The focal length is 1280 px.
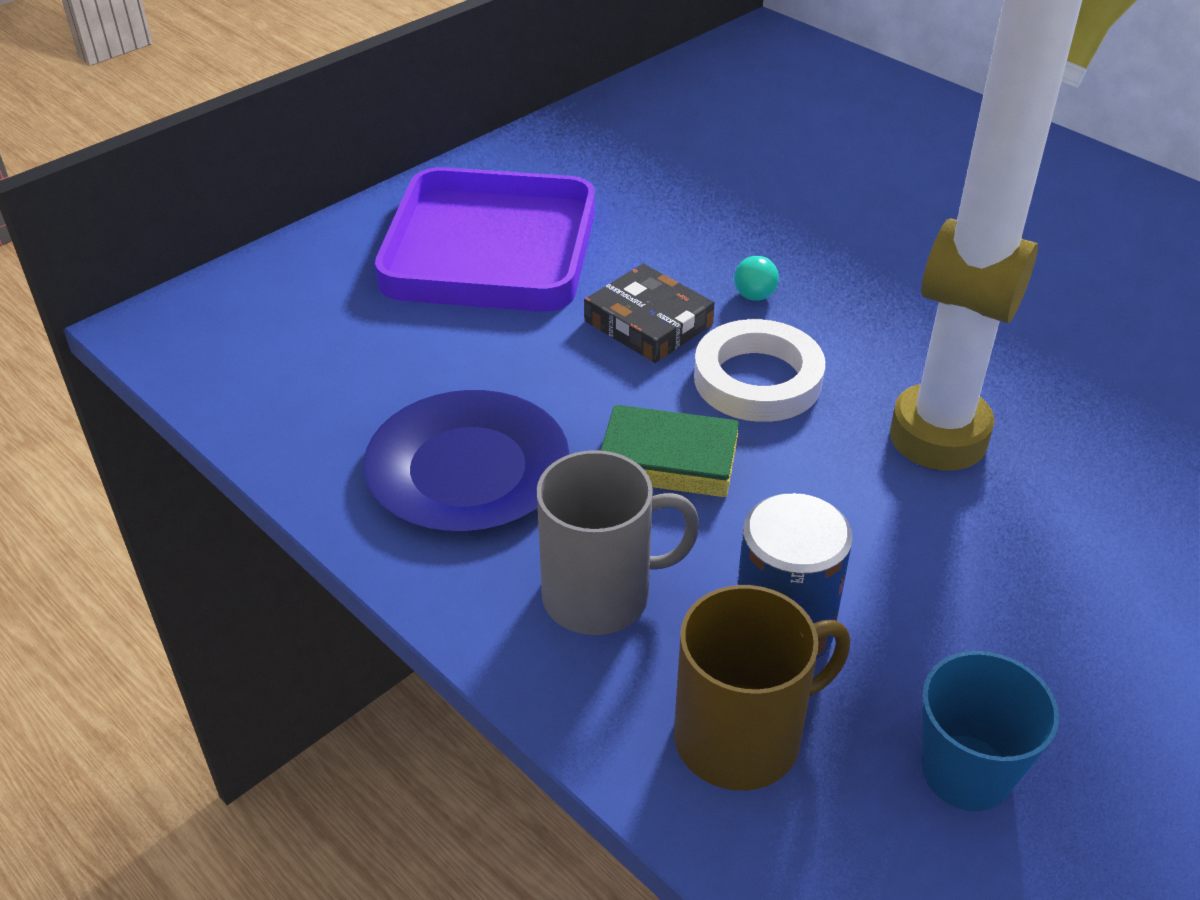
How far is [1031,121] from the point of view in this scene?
2.813 feet

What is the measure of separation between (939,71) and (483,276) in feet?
2.245

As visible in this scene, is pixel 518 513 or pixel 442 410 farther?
pixel 442 410

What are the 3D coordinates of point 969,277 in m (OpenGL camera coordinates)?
(0.274, 0.128, -0.950)

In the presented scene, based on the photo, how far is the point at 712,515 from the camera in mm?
1031

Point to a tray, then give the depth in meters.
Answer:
(488,239), 1.315 meters

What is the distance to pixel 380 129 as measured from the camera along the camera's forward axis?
136.5 centimetres

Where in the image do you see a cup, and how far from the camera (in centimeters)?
(984, 722), 86.1 centimeters

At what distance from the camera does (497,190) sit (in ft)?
4.515

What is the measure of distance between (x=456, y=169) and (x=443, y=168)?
14 mm

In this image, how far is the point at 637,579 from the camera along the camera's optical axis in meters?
0.921

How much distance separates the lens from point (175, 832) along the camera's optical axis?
1.737 meters

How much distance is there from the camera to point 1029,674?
82.2 cm

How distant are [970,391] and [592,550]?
1.173 ft

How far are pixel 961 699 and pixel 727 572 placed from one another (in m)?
0.208

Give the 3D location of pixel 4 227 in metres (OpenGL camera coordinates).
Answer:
(-1.279, 0.478, -2.747)

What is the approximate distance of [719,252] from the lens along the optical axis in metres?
1.303

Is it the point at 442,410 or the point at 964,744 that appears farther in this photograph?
the point at 442,410
